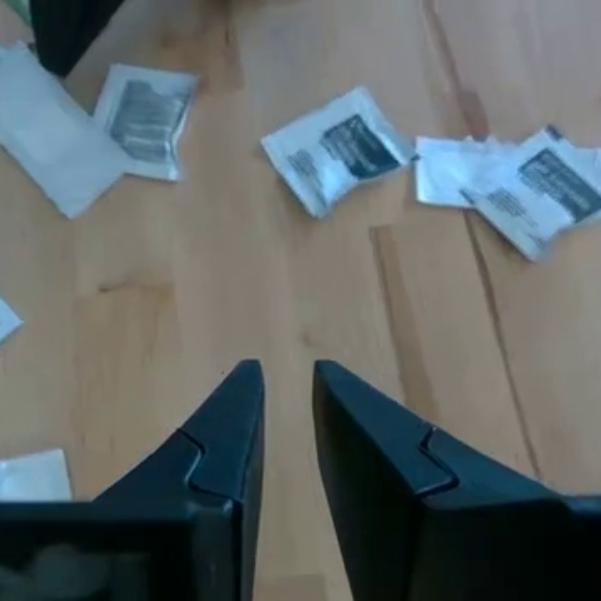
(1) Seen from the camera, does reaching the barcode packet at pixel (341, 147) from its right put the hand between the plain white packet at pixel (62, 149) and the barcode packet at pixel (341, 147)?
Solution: No.
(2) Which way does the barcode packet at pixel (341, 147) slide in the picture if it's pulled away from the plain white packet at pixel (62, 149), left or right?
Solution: Right.
